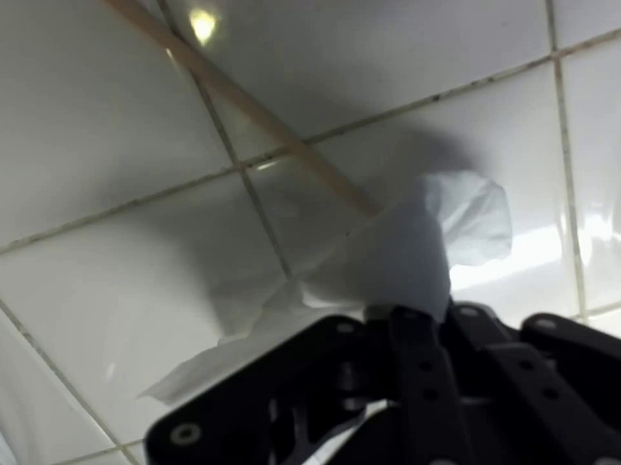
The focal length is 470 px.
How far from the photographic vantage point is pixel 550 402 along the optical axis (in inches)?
3.33

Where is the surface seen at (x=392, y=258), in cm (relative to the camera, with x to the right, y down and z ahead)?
(2.6, 0.8, 14.8)

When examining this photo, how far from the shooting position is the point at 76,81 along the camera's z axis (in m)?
0.156

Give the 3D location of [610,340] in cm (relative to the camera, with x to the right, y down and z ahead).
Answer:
(7.2, 2.6, 11.1)

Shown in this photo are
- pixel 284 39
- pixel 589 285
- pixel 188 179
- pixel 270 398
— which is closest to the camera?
pixel 270 398

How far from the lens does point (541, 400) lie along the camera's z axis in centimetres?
8.5

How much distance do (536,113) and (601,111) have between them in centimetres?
2.2

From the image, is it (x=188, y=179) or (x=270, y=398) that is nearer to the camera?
(x=270, y=398)

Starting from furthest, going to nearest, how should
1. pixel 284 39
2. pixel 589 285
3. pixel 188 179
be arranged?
pixel 589 285 > pixel 188 179 > pixel 284 39

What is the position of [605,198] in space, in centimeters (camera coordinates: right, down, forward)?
(11.1, -1.3, 17.5)

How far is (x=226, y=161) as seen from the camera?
6.61 inches

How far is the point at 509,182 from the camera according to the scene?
17.1 cm

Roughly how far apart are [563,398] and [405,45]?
11.2 centimetres

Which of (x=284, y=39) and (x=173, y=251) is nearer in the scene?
(x=284, y=39)

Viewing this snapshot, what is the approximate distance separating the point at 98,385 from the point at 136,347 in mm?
30

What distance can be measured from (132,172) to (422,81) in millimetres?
104

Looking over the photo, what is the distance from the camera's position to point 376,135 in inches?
6.45

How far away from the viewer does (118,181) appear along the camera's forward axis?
0.172 m

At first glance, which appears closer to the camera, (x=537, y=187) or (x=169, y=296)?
(x=537, y=187)

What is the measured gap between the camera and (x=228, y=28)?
0.148 meters

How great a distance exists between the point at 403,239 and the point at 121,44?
0.350ft

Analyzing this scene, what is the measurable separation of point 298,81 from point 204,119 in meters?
0.034

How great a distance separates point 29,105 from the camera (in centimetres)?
16.0
